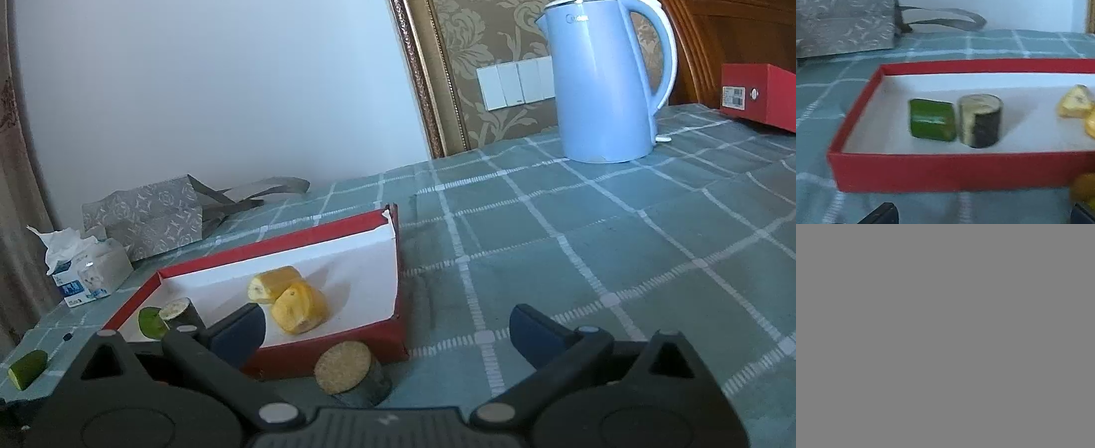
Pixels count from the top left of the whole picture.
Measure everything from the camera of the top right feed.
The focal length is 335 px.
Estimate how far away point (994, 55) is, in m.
0.510
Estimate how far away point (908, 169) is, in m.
0.216
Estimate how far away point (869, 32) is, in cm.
51.3
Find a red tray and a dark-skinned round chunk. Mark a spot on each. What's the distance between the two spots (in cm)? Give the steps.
Red tray: pixel (944, 173), depth ≈ 22.0 cm
Dark-skinned round chunk: pixel (980, 120), depth ≈ 26.4 cm
Gap in the image plane ≈ 4.3 cm
Depth gap = 26.4 - 22.0 = 4.4 cm
Straight-line distance = √(gap in the image plane² + depth gap²) = √(4.3² + 4.4²) = 6.2 cm
